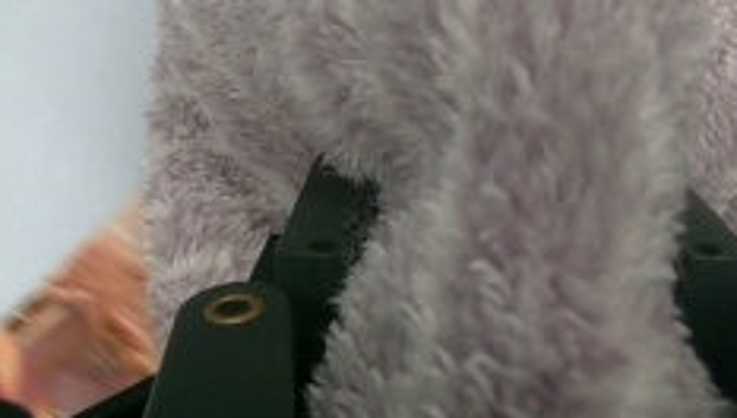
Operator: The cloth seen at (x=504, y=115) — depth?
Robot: 2.7 in
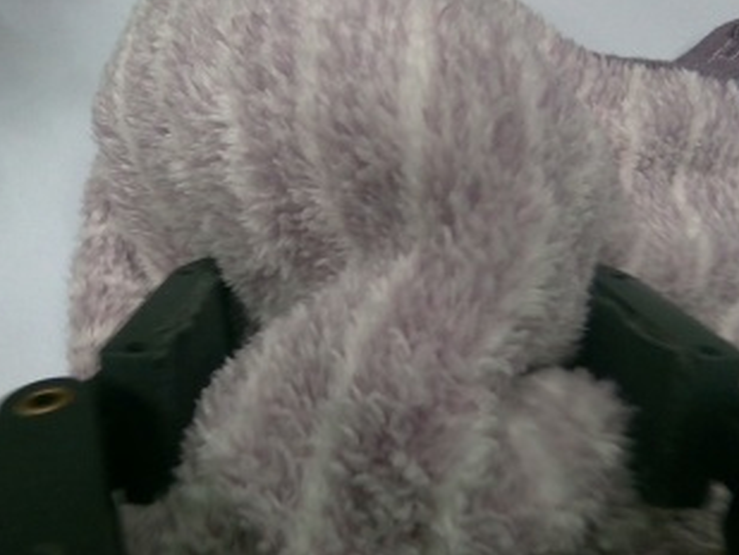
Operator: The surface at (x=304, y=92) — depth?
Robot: 3.2 in
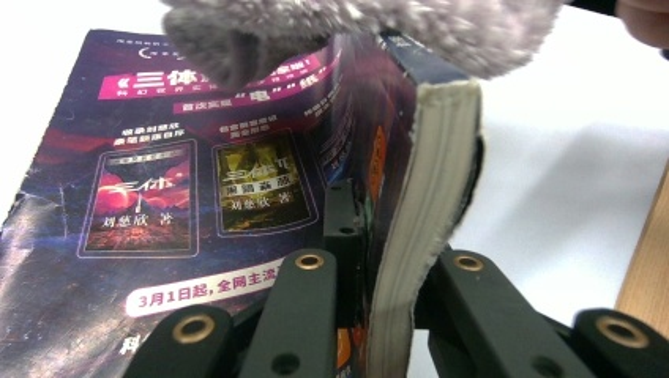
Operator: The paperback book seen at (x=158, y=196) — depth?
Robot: 5.7 in
